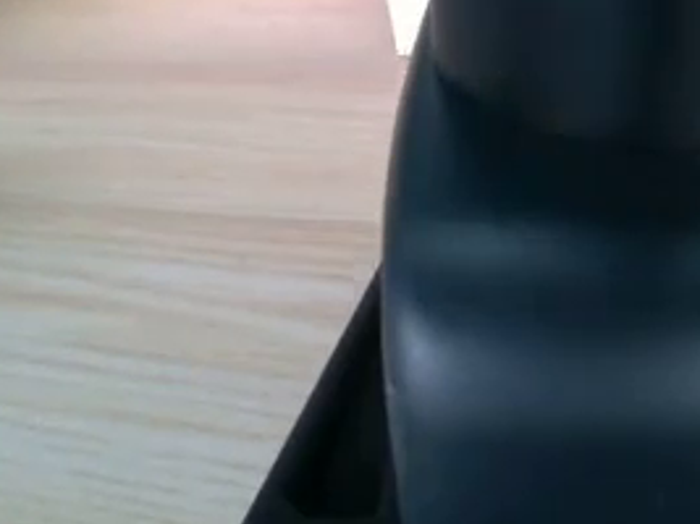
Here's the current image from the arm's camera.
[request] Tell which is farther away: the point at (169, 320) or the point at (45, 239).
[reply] The point at (45, 239).
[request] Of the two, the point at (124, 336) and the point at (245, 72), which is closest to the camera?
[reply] The point at (124, 336).
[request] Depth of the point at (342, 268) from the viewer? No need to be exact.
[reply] 25 centimeters.
